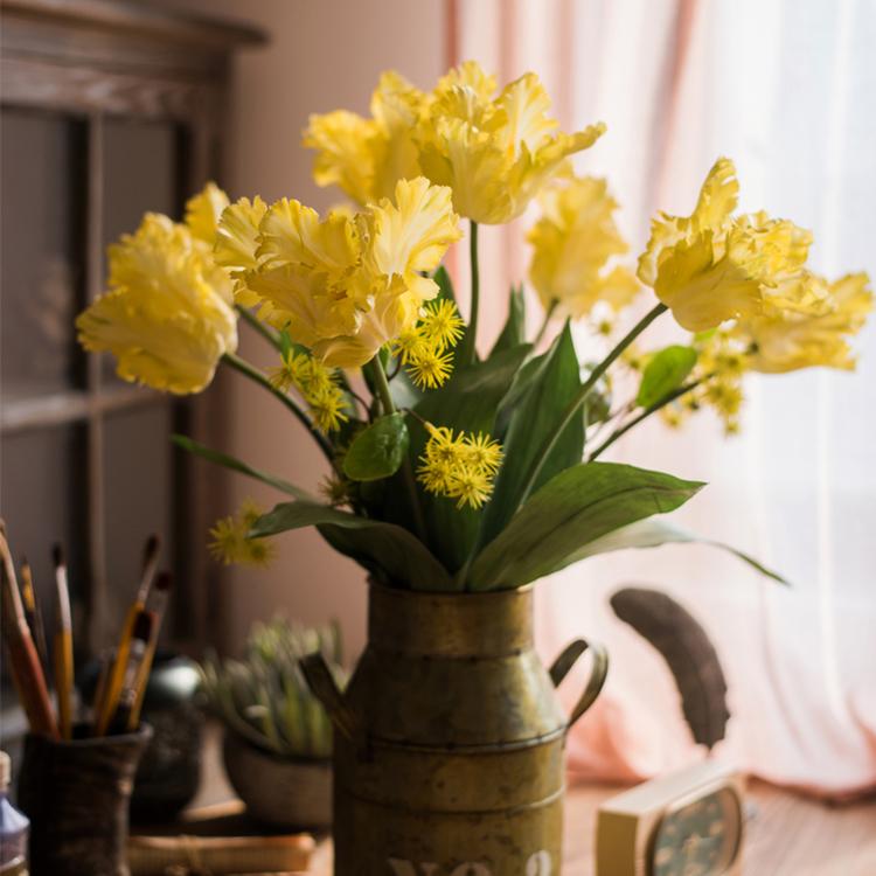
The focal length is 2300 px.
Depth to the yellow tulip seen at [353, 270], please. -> About 1.11 m.
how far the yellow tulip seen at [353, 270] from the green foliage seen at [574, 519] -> About 0.20 m.
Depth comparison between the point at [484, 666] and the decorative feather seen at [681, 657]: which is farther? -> The decorative feather seen at [681, 657].
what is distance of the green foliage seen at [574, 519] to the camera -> About 1.21 m.
